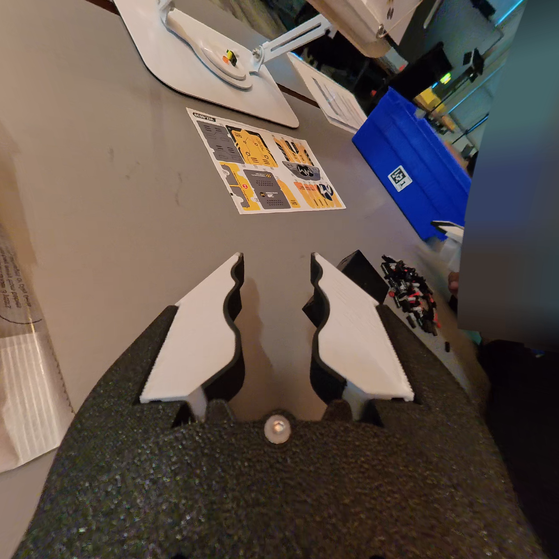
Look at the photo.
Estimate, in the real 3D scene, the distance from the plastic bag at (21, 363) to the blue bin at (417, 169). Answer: It's about 21.9 inches.
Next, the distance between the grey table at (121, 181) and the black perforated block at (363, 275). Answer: Roughly 8.7 inches in a straight line.
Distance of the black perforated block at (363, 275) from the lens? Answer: Looks like 9.6 inches.
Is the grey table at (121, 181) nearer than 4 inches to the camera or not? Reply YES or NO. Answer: NO.
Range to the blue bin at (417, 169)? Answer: Approximately 17.3 inches.
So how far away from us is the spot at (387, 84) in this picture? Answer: Approximately 69.1 inches.
